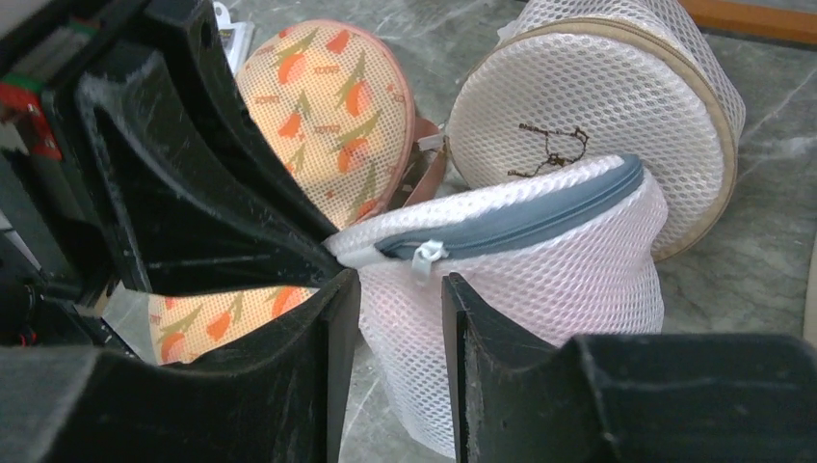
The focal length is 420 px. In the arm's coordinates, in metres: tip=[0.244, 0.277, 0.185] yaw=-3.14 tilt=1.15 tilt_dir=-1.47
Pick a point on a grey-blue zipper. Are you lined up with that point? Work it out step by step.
Grey-blue zipper: at (520, 217)
Where the gripper would land, going straight down: (411, 288)
Gap right in the image ≈ 0.043 m
Gap up in the image ≈ 0.020 m
Image right, in the arm's axes = (cos(yaw), sin(yaw)) = (cos(-3.14), sin(-3.14)) = (-1.000, -0.002)
Image up, in the arm's axes = (-sin(yaw), cos(yaw)) = (0.002, -1.000)
Move = gap right · image right + gap up · image up = 0.043 · (-1.000, -0.002) + 0.020 · (0.002, -1.000) = (-0.043, -0.020) m
New position = tip + move = (0.244, 0.277) + (-0.043, -0.020) = (0.201, 0.257) m
Length of the move = √((-0.043)² + (-0.020)²) = 0.047 m
Lined up (within 0.02 m)? 0.047 ≥ 0.02, so no
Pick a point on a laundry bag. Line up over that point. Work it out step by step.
Laundry bag: at (540, 270)
Where the gripper would land, going straight down: (411, 288)
Gap right in the image ≈ 0.049 m
Gap up in the image ≈ 0.005 m
Image right, in the arm's axes = (cos(yaw), sin(yaw)) = (cos(-3.14), sin(-3.14)) = (-1.000, -0.002)
Image up, in the arm's axes = (-sin(yaw), cos(yaw)) = (0.002, -1.000)
Move = gap right · image right + gap up · image up = 0.049 · (-1.000, -0.002) + 0.005 · (0.002, -1.000) = (-0.049, -0.005) m
New position = tip + move = (0.244, 0.277) + (-0.049, -0.005) = (0.195, 0.272) m
Length of the move = √((-0.049)² + (-0.005)²) = 0.049 m
Lined up before moving (within 0.02 m)? 0.049 ≥ 0.02, so no
